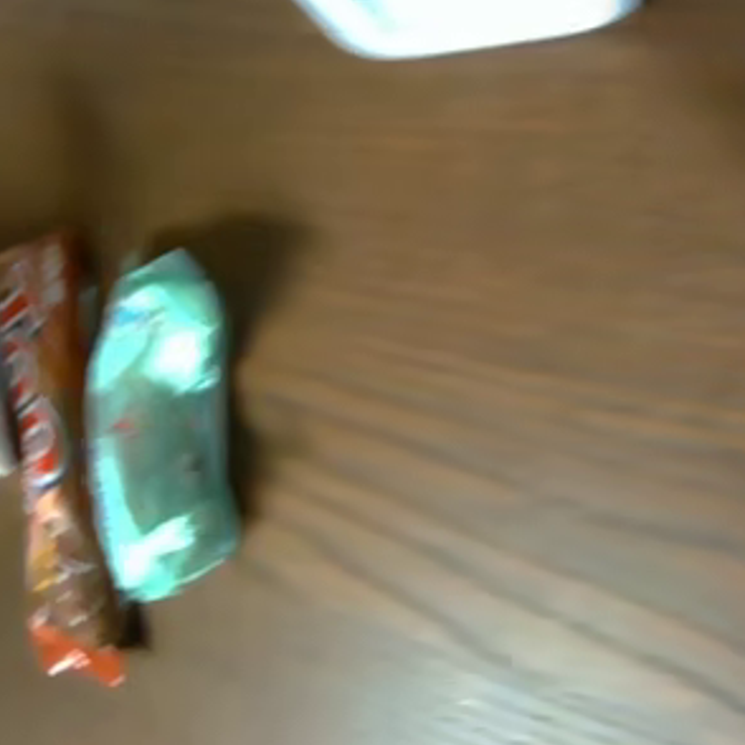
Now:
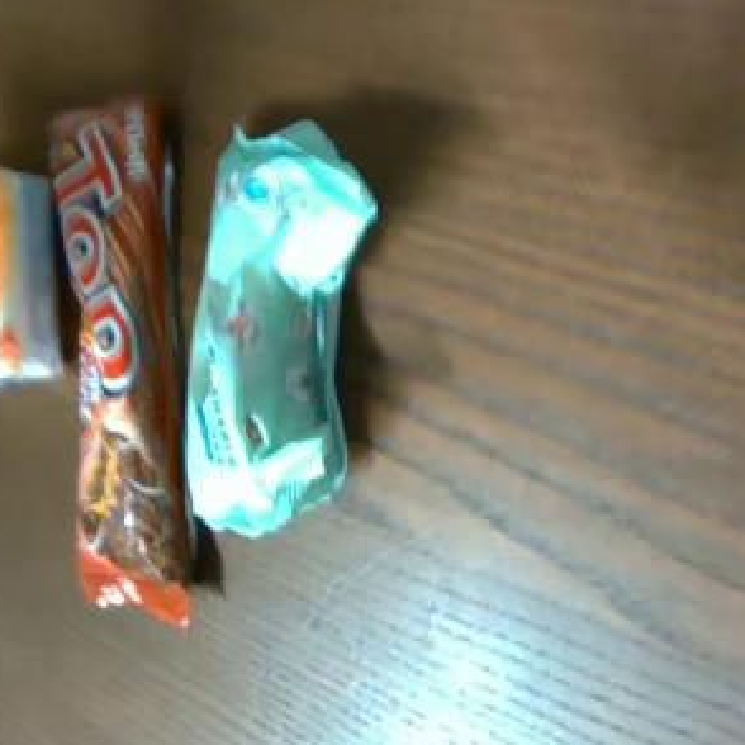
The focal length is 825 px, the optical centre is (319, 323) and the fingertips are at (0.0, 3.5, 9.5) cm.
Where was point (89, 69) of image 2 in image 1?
[22, 212]
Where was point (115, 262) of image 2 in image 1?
[43, 375]
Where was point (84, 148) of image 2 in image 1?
[18, 280]
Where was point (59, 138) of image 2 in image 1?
out of view
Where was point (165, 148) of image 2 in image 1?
[83, 274]
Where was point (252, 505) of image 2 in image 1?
[147, 575]
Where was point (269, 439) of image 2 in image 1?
[157, 517]
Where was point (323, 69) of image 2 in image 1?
[199, 199]
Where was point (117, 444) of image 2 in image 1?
[55, 530]
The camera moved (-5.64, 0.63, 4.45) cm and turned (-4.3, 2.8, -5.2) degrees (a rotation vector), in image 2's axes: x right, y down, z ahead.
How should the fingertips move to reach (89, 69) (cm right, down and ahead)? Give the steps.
Same point in image 1: (22, 212)
Lens distortion: small
With the camera's turn undone = (22, 212) rotated by (4.3, -2.8, 5.2) degrees = (-14, 116)
Parallax in x = -14 - 89 = -103 px
Pixels from centre = -14 - 319 = -333 px
Depth = (focal length × move right - pixels from centre × move ahead) / parallax = (825 × (-5.64) - (-333) × 4.45) / (-103) = (-4653 - (-1481.85)) / (-103) = -3171.15 / (-103) = 30.8 cm
Right of the camera = (x - centre x) × depth / focal length = (89 - 319) × 30.8 / 825 = -8.6 cm
Down from the camera = (y - centre y) × depth / focal length = (69 - 323) × 30.8 / 825 = -9.5 cm
From the fingertips = (right, down, depth) - fingertips = (-8.6, -9.5, 30.8) - (0.0, 3.5, 9.5) = (-8.6, -13.0, 21.3) cm
Between the fingers? no
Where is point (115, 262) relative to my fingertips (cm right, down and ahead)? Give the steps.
Same point in image 1: (43, 375)
Lens distortion: small
With the camera's turn undone = (43, 375) rotated by (4.3, -2.8, 5.2) degrees = (-3, 286)
Parallax in x = -3 - 115 = -118 px
Pixels from centre = -3 - 319 = -322 px
Depth = (focal length × move right - pixels from centre × move ahead) / parallax = (825 × (-5.64) - (-322) × 4.45) / (-118) = (-4653 - (-1432.9)) / (-118) = -3220.1 / (-118) = 27.3 cm
Right of the camera = (x - centre x) × depth / focal length = (115 - 319) × 27.3 / 825 = -6.8 cm
Down from the camera = (y - centre y) × depth / focal length = (262 - 323) × 27.3 / 825 = -2.0 cm
From the fingertips = (right, down, depth) - fingertips = (-6.8, -2.0, 27.3) - (0.0, 3.5, 9.5) = (-6.8, -5.5, 17.8) cm
Between the fingers? no
